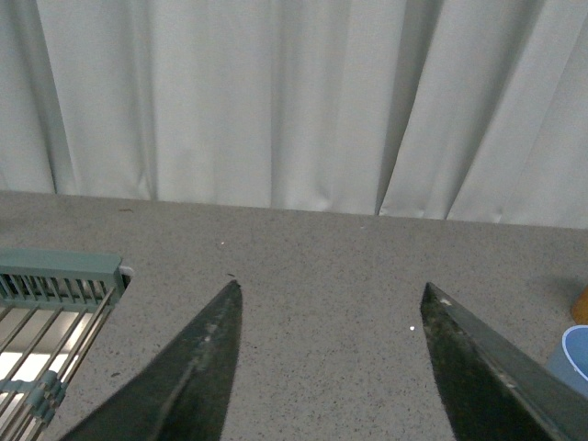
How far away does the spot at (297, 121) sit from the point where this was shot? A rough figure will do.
0.57 metres
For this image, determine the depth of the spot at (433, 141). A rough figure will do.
0.58 metres
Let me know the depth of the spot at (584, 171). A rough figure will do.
0.61 metres
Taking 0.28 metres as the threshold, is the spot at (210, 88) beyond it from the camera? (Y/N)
Y
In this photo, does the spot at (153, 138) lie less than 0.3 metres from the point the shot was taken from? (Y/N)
N
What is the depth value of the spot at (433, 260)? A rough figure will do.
0.57 metres
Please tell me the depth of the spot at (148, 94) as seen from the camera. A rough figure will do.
0.56 metres
